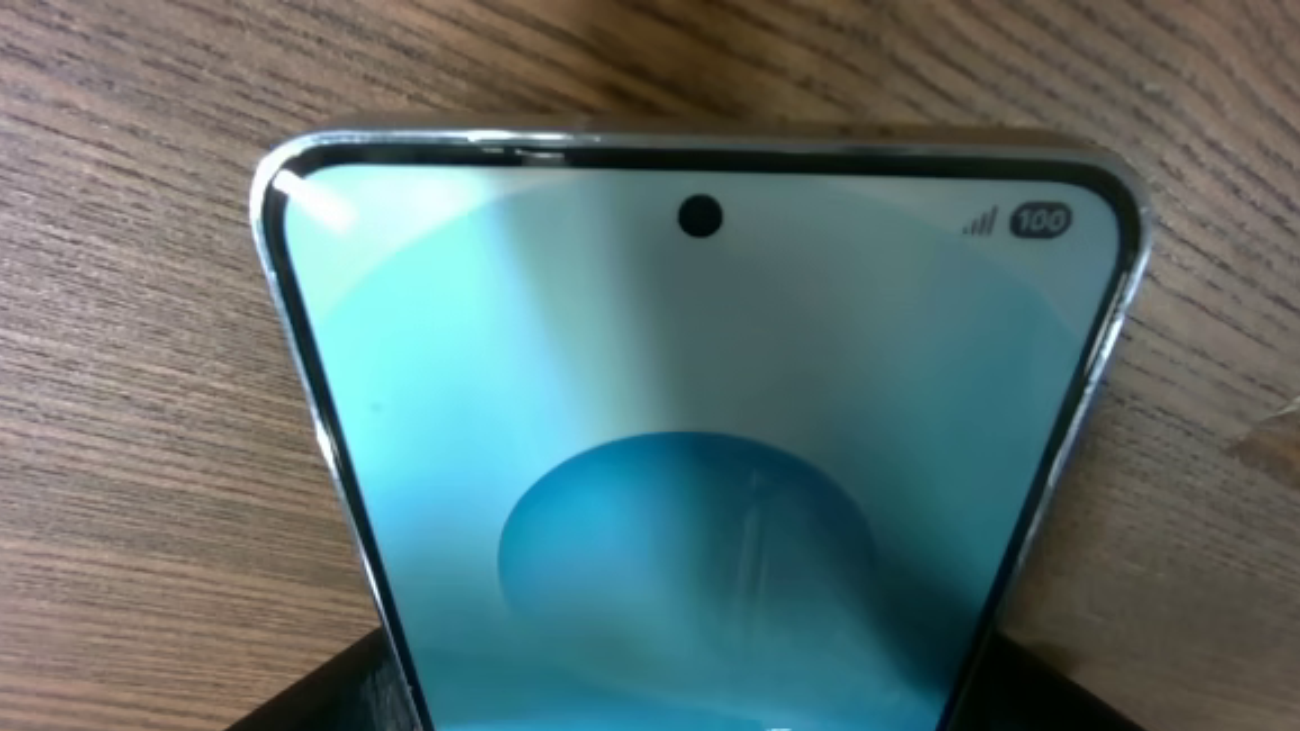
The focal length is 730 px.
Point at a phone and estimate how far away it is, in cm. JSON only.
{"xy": [700, 358], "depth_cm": 6.5}
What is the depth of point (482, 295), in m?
0.06
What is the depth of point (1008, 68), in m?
0.08
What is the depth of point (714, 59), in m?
0.08
